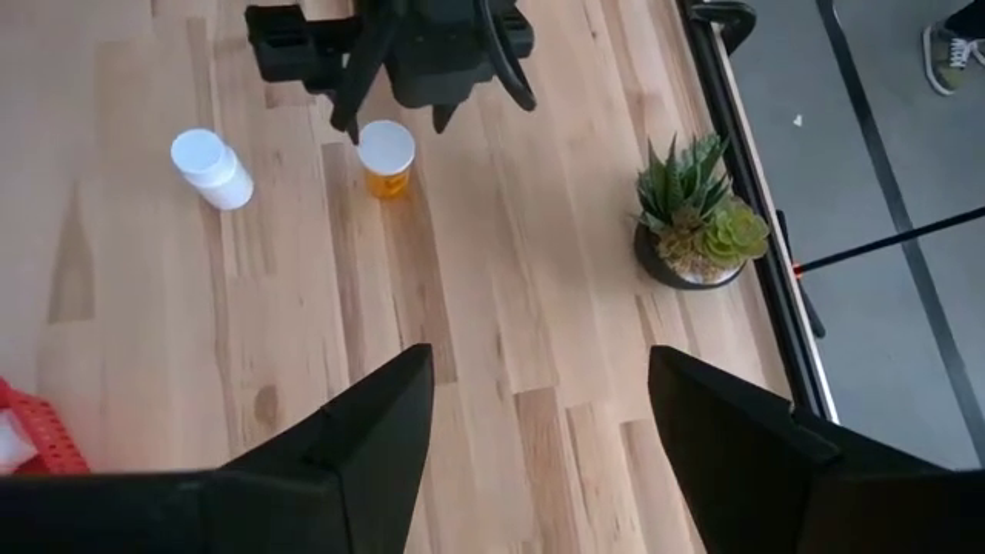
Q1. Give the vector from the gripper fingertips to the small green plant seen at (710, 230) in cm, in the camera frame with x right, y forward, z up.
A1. 16.6, 31.3, 5.9

